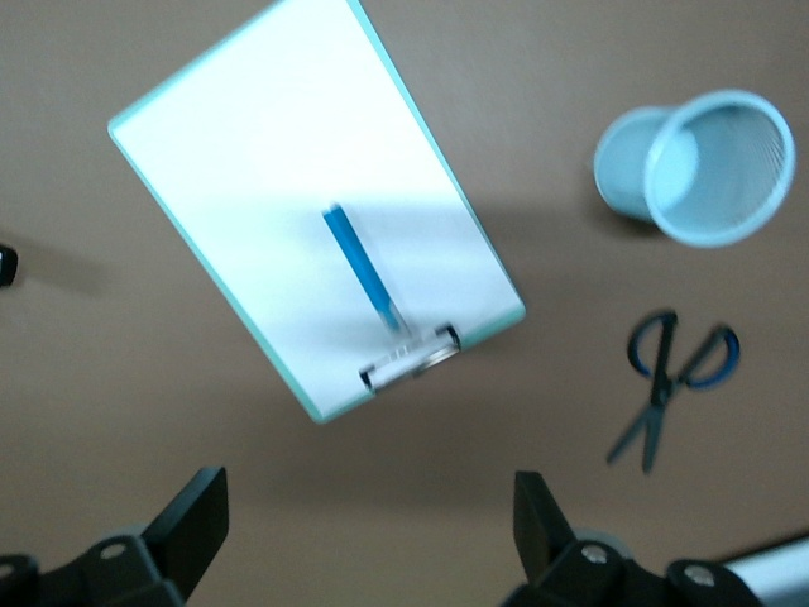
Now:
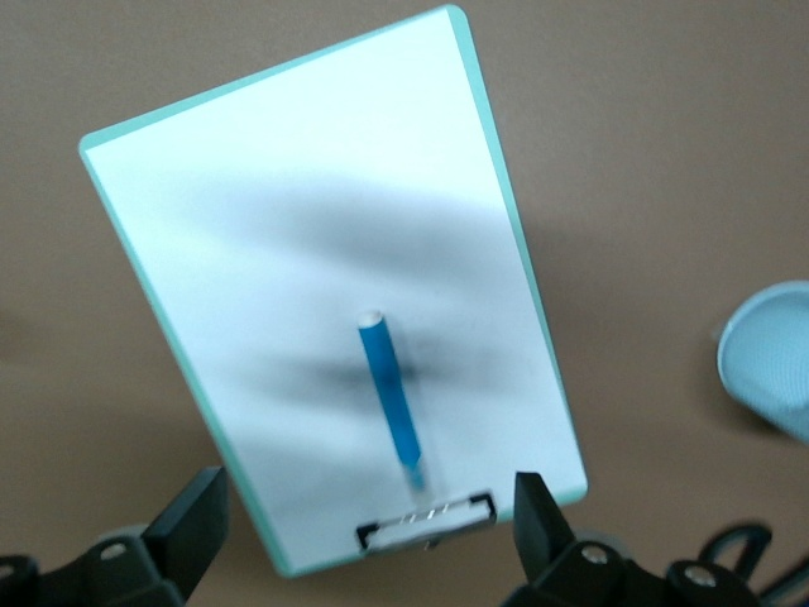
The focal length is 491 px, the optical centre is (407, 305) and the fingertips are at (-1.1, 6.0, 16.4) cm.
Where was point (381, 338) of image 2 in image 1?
[340, 220]
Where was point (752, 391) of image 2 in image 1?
[630, 201]
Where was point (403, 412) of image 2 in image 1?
[371, 273]
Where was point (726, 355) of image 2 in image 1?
[602, 178]
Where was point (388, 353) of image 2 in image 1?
[349, 230]
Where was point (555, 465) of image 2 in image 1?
[495, 296]
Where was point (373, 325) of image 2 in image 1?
[332, 211]
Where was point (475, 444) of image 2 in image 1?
[429, 288]
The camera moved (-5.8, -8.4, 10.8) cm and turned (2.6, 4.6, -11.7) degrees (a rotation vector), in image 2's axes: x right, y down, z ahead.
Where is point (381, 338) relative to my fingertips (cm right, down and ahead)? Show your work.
Match in image 1: (340, 220)
Lens distortion: small
With the camera's turn undone = (340, 220) rotated by (-2.6, -4.6, 11.7) degrees = (317, 226)
Parallax in y = 226 - 338 = -112 px
Pixels from centre = 226 - 305 = -79 px
Depth = (focal length * move down - pixels from centre * move ahead) / parallax = (491 * (-8.4) - (-79) * 10.8) / (-112) = (-4124.4 - (-853.2)) / (-112) = -3271.2 / (-112) = 29.2 cm
Right of the camera = (x - centre x) * depth / focal length = (381 - 407) * 29.2 / 491 = -1.5 cm
Down from the camera = (y - centre y) * depth / focal length = (338 - 305) * 29.2 / 491 = 2.0 cm
Offset = (right, down, depth) - fingertips = (-1.5, 2.0, 29.2) - (-1.1, 6.0, 16.4) = (-0.4, -4.0, 12.8) cm
Between the fingers? no
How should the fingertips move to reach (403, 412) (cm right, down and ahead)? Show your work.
Match in image 1: (371, 273)
Lens distortion: small
With the camera's turn undone = (371, 273) rotated by (-2.6, -4.6, 11.7) degrees = (336, 284)
Parallax in y = 284 - 412 = -128 px
Pixels from centre = 284 - 305 = -21 px
Depth = (focal length * move down - pixels from centre * move ahead) / parallax = (491 * (-8.4) - (-21) * 10.8) / (-128) = (-4124.4 - (-226.8)) / (-128) = -3897.6 / (-128) = 30.4 cm
Right of the camera = (x - centre x) * depth / focal length = (403 - 407) * 30.4 / 491 = -0.2 cm
Down from the camera = (y - centre y) * depth / focal length = (412 - 305) * 30.4 / 491 = 6.6 cm
Offset = (right, down, depth) - fingertips = (-0.2, 6.6, 30.4) - (-1.1, 6.0, 16.4) = (0.9, 0.6, 14.0) cm
Between the fingers? no
